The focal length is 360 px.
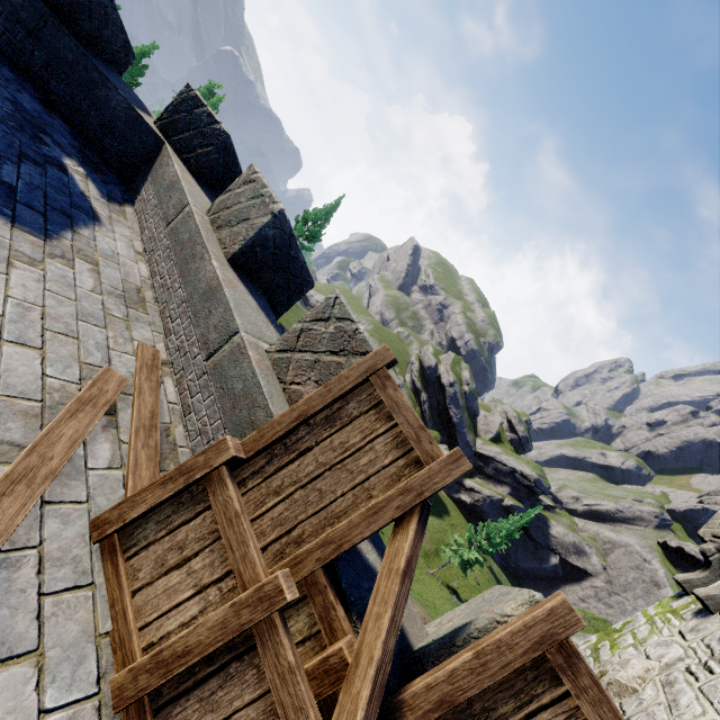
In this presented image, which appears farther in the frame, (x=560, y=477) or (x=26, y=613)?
(x=560, y=477)

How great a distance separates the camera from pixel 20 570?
79.5 inches

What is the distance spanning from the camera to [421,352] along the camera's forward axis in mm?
59750

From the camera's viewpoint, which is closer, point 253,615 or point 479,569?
point 253,615

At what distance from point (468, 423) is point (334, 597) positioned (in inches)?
2263

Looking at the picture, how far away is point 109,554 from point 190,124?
22.3ft

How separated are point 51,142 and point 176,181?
1.78 meters

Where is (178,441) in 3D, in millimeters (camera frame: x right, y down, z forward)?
(-1804, 810, 3574)

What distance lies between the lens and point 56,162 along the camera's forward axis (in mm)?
5117

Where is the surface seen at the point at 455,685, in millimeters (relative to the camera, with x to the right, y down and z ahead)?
(516, 1768, 1954)

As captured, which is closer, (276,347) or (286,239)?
(276,347)

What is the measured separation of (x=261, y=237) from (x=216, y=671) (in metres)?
4.41

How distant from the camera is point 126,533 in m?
2.42

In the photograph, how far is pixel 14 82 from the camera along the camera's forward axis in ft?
18.4

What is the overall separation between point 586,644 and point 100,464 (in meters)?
7.24

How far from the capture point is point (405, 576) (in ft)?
6.97

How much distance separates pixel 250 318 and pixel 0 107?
465cm

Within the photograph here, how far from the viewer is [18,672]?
1.78 m

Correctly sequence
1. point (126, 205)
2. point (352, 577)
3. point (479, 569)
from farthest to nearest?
point (479, 569) → point (126, 205) → point (352, 577)

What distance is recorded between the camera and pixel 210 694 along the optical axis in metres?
1.95

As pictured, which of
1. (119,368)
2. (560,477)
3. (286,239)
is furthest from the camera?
(560,477)

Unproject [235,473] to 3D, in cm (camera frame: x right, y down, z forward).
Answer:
(-98, 89, 284)

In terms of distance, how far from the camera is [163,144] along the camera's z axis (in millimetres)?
6324
